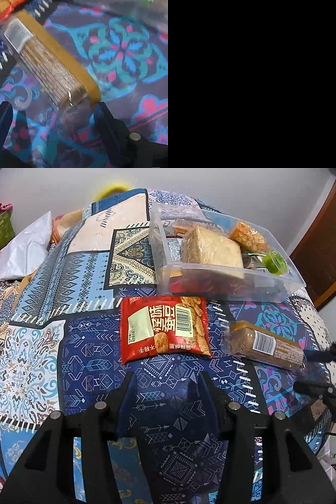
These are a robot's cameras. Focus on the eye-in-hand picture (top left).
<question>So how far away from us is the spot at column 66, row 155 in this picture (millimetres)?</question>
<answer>approximately 121 millimeters</answer>
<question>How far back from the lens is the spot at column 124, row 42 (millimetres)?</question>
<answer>approximately 160 millimeters</answer>
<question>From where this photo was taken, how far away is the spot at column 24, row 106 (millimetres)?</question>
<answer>approximately 135 millimeters</answer>
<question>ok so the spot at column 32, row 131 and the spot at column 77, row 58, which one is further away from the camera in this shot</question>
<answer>the spot at column 77, row 58</answer>
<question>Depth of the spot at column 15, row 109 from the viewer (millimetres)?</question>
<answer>approximately 134 millimeters</answer>
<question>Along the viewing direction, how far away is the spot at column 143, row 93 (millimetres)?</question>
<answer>approximately 140 millimeters</answer>
